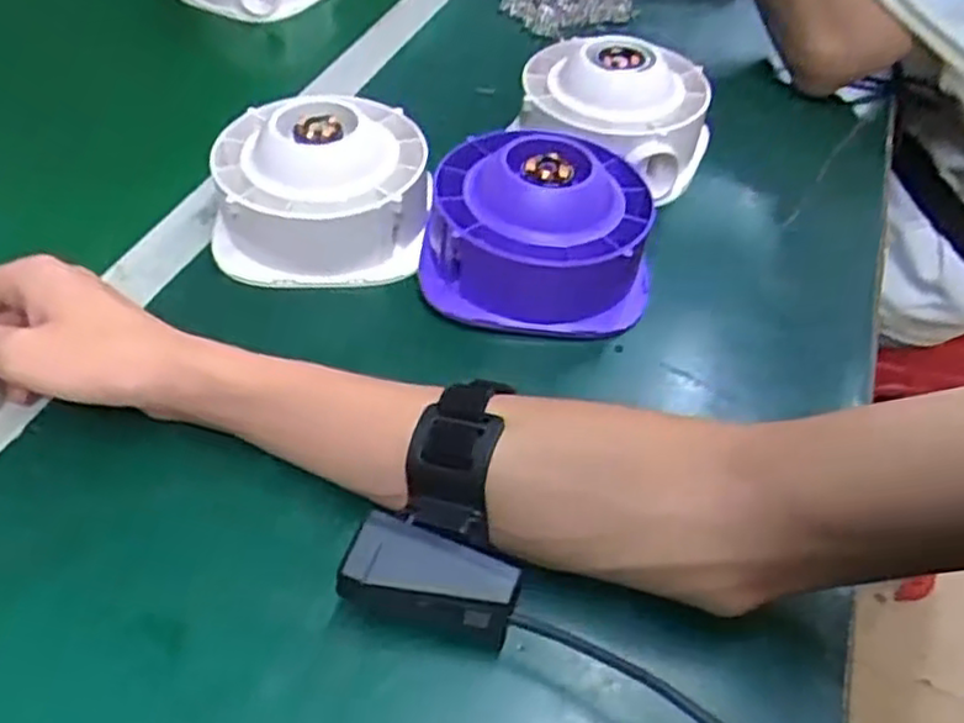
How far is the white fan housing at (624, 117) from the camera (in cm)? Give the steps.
Opposite edges: (530, 57), (706, 151)
Physical size ≈ 14.0 cm
Size in the image = sqrt((706 - 530)^2 + (151 - 57)^2) = 200 px
Focal length ≈ 820 px
Depth = focal length * physical size / size in the image = 820 * 14.0 / 200 = 57.4 cm
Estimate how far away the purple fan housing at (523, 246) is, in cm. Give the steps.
Opposite edges: (424, 232), (649, 232)
Physical size ≈ 13.5 cm
Size in the image = 649 - 424 = 225 px
Depth = focal length * physical size / size in the image = 820 * 13.5 / 225 = 49.2 cm
